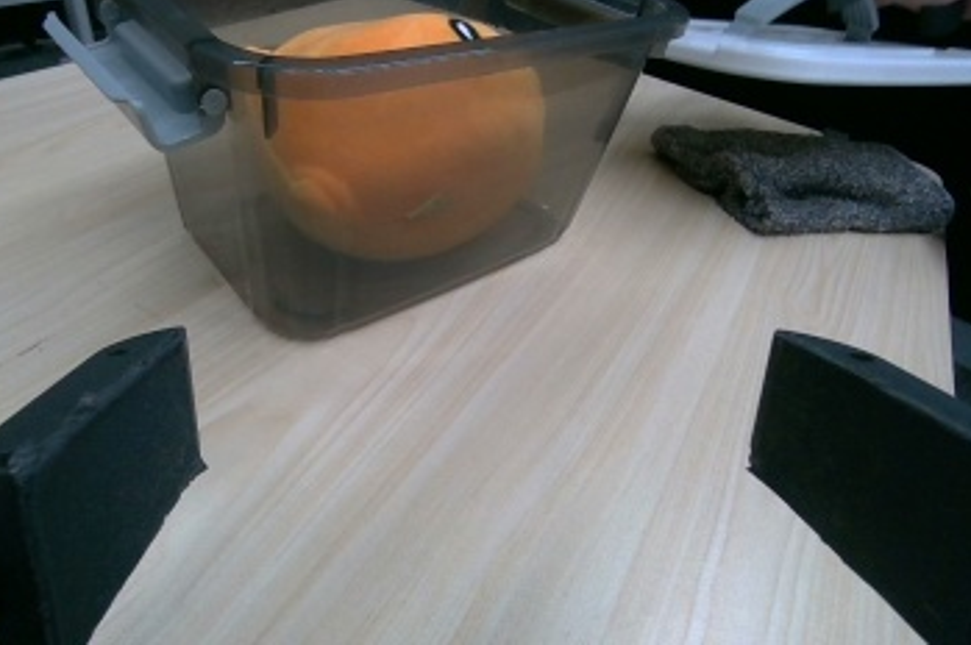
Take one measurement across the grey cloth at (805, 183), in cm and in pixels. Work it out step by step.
True size ≈ 18.8 cm
Edge pixels: (681, 178), (948, 190)
Size in pixels = √((948 - 681)² + (190 - 178)²) = 267 px
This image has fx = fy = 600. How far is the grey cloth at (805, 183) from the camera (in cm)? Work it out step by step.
Distance = focal length · true size / size in pixels = 600 · 18.8 / 267 = 42.2 cm
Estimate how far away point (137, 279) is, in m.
0.29
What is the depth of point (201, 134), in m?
0.20
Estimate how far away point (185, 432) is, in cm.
8.3
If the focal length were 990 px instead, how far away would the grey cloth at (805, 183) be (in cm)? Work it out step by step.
Distance = focal length · true size / size in pixels = 990 · 18.8 / 267 = 69.7 cm
